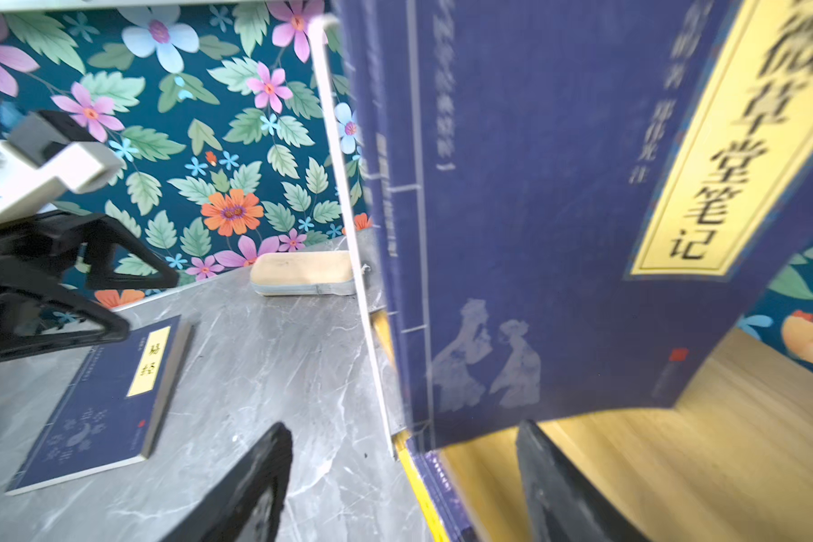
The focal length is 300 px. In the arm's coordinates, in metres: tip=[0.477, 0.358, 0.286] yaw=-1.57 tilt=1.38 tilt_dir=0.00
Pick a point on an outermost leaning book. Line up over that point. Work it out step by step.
Outermost leaning book: at (604, 235)
Going straight down, the gripper lands: below the image
Gap right in the image ≈ 0.068 m
Gap up in the image ≈ 0.040 m
Image right, in the arm's axes = (cos(yaw), sin(yaw)) = (cos(-1.57), sin(-1.57)) = (0.001, -1.000)
Image up, in the arm's axes = (-sin(yaw), cos(yaw)) = (1.000, 0.001)
Move = gap right × image right + gap up × image up = 0.068 × (0.001, -1.000) + 0.040 × (1.000, 0.001) = (0.040, -0.068) m
New position = tip + move = (0.477, 0.358) + (0.040, -0.068) = (0.517, 0.290) m
Distance to move = √(0.040² + (-0.068)²) = 0.079 m
Lined up already (within 0.02 m)? 0.079 ≥ 0.02, so no
